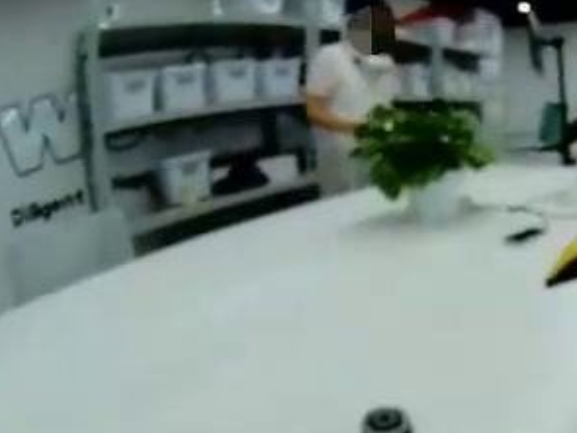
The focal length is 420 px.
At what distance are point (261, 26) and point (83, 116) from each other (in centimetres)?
126.5

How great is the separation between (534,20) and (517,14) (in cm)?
339.6

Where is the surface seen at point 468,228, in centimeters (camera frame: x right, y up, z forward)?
(41.0, -2.2, 89.3)

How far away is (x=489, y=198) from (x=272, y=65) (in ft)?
5.859

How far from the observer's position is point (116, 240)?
1351mm

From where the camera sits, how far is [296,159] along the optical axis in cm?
305.3

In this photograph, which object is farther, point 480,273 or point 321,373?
point 480,273

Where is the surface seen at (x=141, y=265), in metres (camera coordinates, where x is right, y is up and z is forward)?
(-0.411, -0.118, 1.098)

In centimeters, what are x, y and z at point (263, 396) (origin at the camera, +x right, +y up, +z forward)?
(-3.5, -18.7, 41.5)

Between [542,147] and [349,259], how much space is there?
1.681 metres

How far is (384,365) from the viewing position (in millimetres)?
426

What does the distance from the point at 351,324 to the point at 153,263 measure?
2.383ft

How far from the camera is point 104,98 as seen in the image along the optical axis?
81.11 inches

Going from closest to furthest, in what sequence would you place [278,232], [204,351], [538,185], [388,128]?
1. [204,351]
2. [388,128]
3. [278,232]
4. [538,185]

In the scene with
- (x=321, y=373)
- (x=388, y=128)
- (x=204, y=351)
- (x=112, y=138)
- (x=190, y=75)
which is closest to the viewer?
(x=321, y=373)

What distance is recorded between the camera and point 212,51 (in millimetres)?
2811

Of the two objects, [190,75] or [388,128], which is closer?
[388,128]

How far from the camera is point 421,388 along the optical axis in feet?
1.208

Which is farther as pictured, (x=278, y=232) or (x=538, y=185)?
(x=538, y=185)

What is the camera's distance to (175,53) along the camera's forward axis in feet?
8.785

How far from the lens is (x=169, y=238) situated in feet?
9.088

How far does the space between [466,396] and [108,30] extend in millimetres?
2337

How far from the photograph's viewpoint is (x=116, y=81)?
80.82 inches
